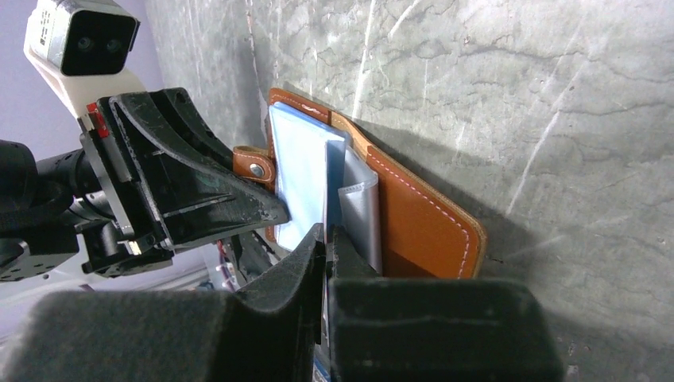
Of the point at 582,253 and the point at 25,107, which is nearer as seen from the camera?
the point at 582,253

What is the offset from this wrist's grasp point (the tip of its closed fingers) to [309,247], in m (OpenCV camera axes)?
(-0.005, 0.000, -0.037)

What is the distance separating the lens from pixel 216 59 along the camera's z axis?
1.011ft

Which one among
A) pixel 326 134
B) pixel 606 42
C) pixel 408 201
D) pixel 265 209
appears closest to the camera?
pixel 606 42

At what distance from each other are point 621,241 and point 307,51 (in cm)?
14.6

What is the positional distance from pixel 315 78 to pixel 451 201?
9.6 cm

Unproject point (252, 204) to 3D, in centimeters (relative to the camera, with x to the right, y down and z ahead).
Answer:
(-5.7, 1.0, 21.5)

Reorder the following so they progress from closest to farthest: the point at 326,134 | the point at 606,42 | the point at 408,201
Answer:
the point at 606,42, the point at 408,201, the point at 326,134

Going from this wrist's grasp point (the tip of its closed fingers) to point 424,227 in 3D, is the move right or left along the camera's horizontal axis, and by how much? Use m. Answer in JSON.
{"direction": "right", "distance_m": 0.034}

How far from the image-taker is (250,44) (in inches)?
9.09

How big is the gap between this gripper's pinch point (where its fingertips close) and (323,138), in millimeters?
44

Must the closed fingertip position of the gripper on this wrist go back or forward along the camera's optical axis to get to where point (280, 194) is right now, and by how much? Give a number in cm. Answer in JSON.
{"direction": "forward", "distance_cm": 6.6}

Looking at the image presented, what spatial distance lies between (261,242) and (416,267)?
0.776 feet

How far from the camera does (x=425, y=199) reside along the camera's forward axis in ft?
0.38

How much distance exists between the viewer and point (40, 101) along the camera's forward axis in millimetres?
565

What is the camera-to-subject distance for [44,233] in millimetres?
264

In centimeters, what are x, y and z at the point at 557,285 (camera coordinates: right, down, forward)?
(5.7, 2.6, 9.2)

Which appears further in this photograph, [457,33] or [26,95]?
[26,95]

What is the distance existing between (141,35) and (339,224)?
642 millimetres

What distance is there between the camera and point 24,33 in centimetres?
53.2

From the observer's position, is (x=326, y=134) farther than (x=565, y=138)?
Yes

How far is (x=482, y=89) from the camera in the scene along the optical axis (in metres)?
0.10

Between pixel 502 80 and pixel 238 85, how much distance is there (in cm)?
23.1

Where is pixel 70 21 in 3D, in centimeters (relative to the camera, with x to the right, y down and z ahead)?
(-14.7, -9.0, 18.4)

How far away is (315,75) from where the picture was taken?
0.555ft

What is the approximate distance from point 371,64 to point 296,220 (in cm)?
11.0

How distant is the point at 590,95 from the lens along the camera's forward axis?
0.243 ft
